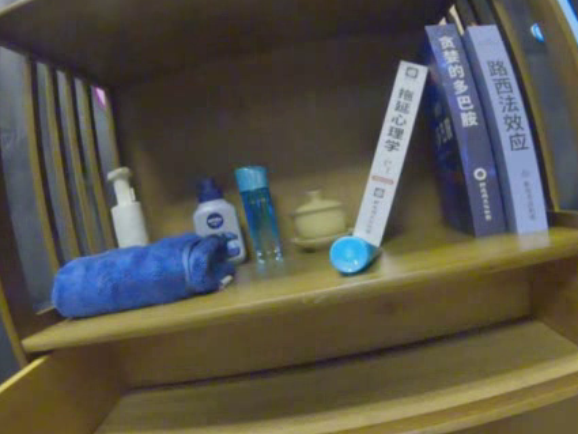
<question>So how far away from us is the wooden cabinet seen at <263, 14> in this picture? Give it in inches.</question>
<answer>~21.4 inches.</answer>
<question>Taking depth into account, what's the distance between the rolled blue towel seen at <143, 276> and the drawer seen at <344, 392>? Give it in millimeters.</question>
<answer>~222 millimeters.</answer>
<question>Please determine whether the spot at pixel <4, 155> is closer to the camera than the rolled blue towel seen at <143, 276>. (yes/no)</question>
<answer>No.</answer>
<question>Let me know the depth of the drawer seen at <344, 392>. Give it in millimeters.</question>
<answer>~373 millimeters.</answer>
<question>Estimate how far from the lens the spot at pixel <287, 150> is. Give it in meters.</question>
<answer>~0.677 meters.</answer>
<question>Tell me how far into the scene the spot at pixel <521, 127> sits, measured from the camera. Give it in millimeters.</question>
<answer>~392 millimeters.</answer>
